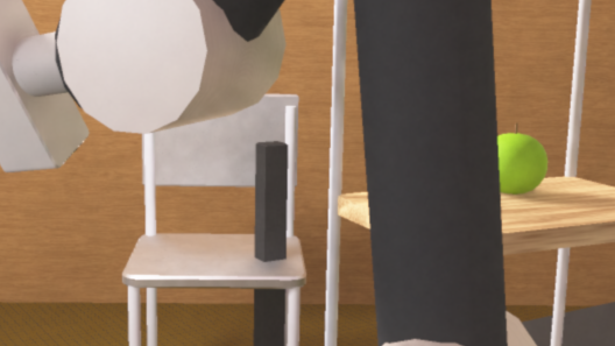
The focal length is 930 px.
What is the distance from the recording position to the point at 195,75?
551mm

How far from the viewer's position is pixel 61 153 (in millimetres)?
699

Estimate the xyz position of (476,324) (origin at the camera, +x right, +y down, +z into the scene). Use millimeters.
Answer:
(102, 91, 556)

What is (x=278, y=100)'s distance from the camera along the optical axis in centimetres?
249.6

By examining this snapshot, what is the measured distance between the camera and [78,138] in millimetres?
718

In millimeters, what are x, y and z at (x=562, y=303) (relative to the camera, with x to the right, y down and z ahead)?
(266, 136, 972)

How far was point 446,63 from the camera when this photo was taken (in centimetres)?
53.3

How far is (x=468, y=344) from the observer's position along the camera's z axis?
55.6 centimetres

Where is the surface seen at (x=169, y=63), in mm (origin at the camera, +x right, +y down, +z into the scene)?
(-83, -66, 557)

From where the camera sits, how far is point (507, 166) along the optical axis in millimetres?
826

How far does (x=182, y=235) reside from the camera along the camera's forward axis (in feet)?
8.319

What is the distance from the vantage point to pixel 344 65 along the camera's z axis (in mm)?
811
